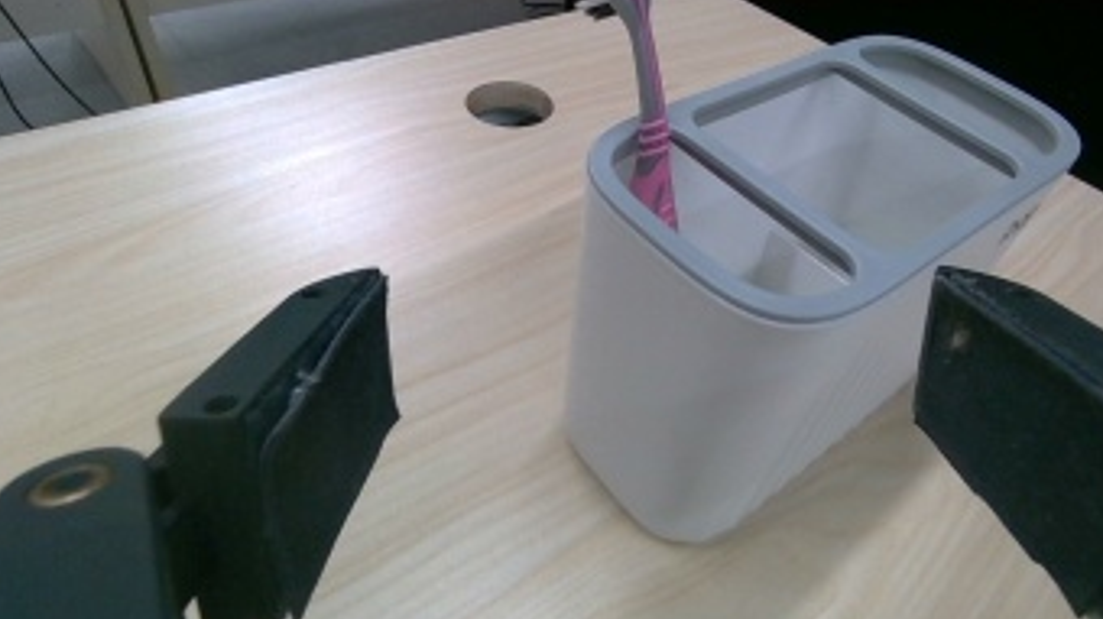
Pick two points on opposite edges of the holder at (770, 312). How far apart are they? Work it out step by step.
True size ~ 17.6 cm
Edges: (565, 420), (975, 71)
Size in pixels = sqrt((975 - 565)**2 + (420 - 71)**2) = 538 px
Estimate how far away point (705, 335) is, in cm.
15.2
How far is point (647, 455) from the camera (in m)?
0.199
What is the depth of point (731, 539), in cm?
22.4
